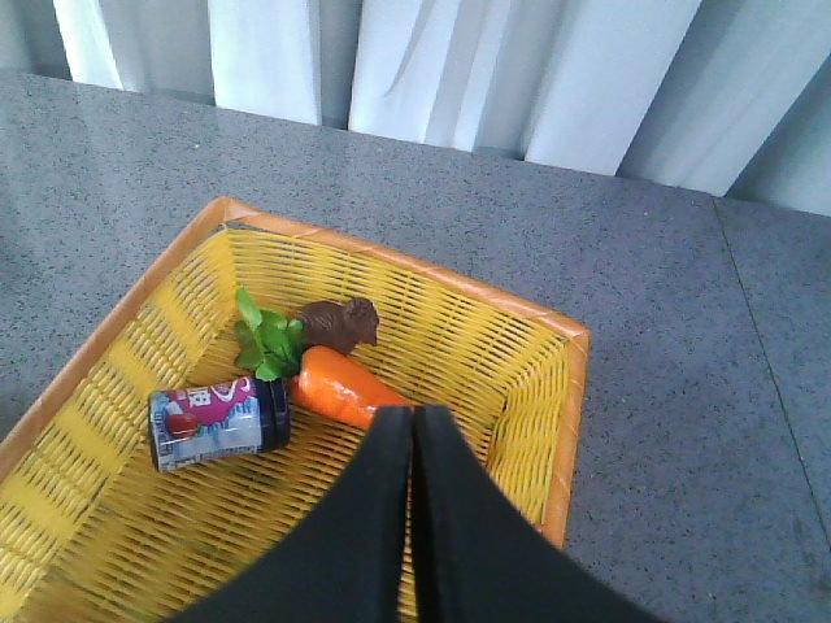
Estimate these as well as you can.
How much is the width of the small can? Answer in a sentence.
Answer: The small can is approximately 1.7 inches in width.
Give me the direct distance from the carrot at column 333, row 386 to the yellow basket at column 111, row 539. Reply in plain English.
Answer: Straight-line distance, the carrot at column 333, row 386 to the yellow basket at column 111, row 539: 5.9 inches.
